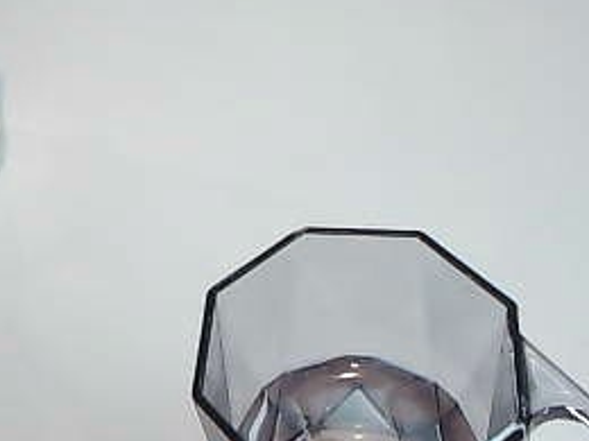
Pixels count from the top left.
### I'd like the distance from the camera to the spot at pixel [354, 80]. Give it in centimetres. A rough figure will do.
47 cm.

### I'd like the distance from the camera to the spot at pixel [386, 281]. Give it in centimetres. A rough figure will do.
30 cm.

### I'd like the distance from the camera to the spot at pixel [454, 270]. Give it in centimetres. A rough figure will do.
28 cm.

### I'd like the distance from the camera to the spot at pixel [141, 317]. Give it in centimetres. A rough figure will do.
39 cm.

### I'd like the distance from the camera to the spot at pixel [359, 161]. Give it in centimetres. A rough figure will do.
44 cm.

